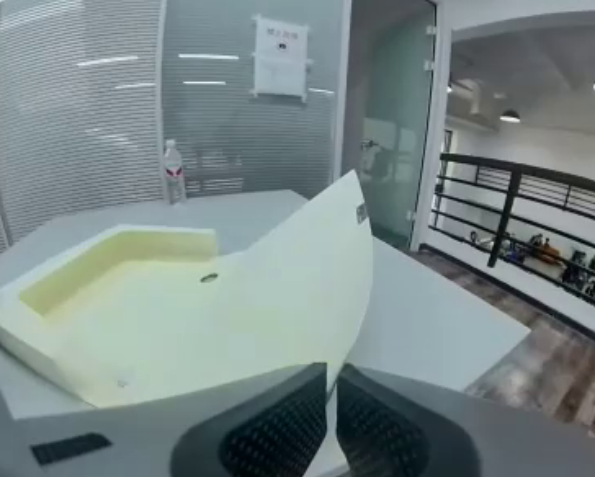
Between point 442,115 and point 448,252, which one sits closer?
point 442,115

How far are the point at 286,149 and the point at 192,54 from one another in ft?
2.533

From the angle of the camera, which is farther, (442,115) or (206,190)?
(442,115)

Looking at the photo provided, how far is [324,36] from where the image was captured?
4.330 ft

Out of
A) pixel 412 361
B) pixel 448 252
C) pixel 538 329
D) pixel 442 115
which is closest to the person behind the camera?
pixel 412 361

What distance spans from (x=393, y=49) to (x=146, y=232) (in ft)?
7.125

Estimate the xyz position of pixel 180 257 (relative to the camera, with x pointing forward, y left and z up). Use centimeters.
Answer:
(44.7, 21.8, -3.3)

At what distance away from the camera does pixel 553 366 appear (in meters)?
0.784

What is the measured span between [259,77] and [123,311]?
1434mm

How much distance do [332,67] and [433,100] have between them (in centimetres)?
98.1

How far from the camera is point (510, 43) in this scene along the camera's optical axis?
2.065m

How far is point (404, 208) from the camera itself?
7.110 feet

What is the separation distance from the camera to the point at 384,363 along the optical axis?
218 millimetres

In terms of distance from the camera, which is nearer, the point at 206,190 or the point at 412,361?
the point at 412,361

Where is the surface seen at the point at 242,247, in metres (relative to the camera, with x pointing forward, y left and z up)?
(0.505, 0.112, -0.018)

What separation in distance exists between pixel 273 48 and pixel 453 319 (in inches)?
63.55

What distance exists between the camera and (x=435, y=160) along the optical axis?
191.5cm

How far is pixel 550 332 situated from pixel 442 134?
5.808 ft

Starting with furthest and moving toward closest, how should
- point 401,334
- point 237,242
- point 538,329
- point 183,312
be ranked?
point 538,329 → point 237,242 → point 183,312 → point 401,334

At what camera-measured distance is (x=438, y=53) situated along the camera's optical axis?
1587mm

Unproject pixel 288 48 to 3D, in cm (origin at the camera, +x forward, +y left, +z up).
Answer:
(128.9, 8.6, 113.6)

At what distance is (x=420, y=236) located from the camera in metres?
2.188

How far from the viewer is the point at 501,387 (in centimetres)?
77.9
